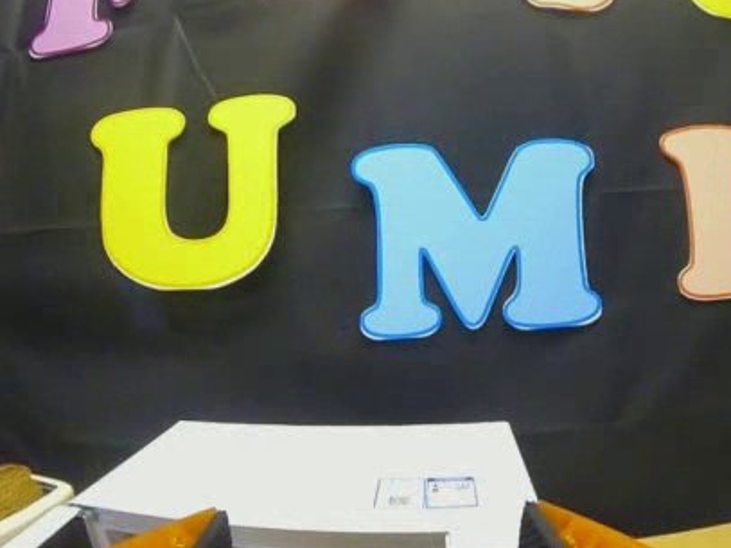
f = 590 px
Input: Which is farther out, the point at (345, 527) or the point at (243, 83)?
Output: The point at (243, 83)
Input: Give me the range from the camera to the point at (317, 141).
Output: Approx. 80.5 cm
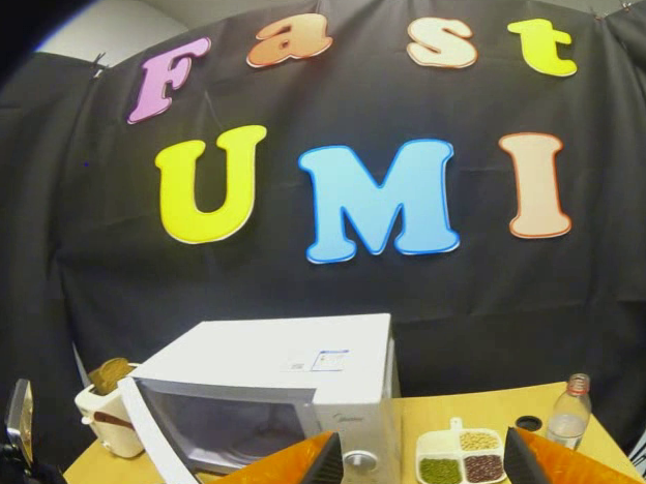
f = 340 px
Input: Which is farther out, the point at (242, 77) or the point at (579, 223)?
Output: The point at (242, 77)
Input: Give me the range from the camera to the point at (363, 417).
Output: Approx. 32.6 cm
